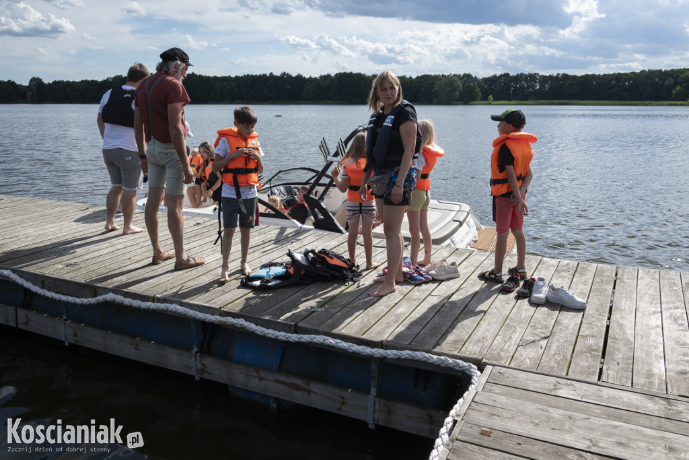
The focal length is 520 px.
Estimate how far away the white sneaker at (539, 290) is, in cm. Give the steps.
Edges: (540, 277), (537, 304)
Physical size across the line of sight: about 22.9 cm
Size in the image = sqrt((540 - 537)^2 + (304 - 277)^2) = 27 px
Depth = focal length * physical size / size in the image = 520 * 22.9 / 27 = 441.0 cm
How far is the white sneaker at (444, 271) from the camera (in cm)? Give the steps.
Edges: (429, 273), (458, 267)
Physical size across the line of sight: about 27.5 cm
Size in the image = sqrt((458 - 429)^2 + (273 - 267)^2) = 30 px
Depth = focal length * physical size / size in the image = 520 * 27.5 / 30 = 476.7 cm
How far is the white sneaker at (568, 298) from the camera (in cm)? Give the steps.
Edges: (547, 291), (586, 303)
Physical size across the line of sight: about 33.8 cm
Size in the image = sqrt((586 - 547)^2 + (303 - 291)^2) = 41 px
Depth = focal length * physical size / size in the image = 520 * 33.8 / 41 = 428.7 cm
